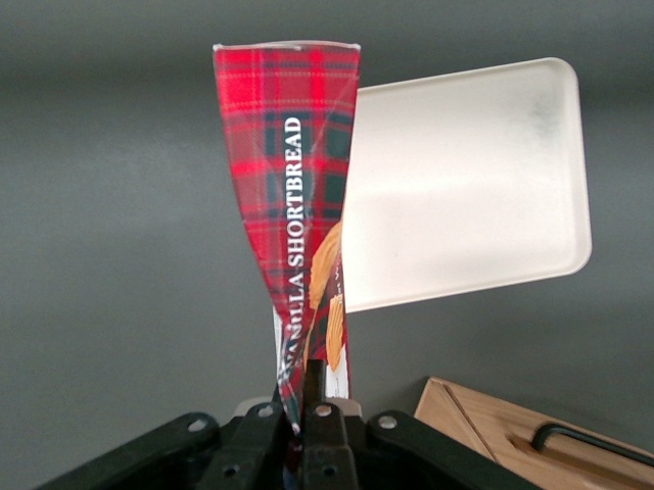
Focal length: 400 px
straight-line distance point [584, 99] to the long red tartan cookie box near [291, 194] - 51.0 centimetres.
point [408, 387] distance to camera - 52.4 centimetres.
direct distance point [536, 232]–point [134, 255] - 50.8 centimetres.
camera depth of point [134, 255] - 49.7 centimetres.
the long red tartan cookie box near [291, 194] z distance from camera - 11.7 centimetres.
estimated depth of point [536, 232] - 49.8 centimetres.
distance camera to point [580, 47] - 47.0 centimetres.
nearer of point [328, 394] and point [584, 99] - Point [328, 394].
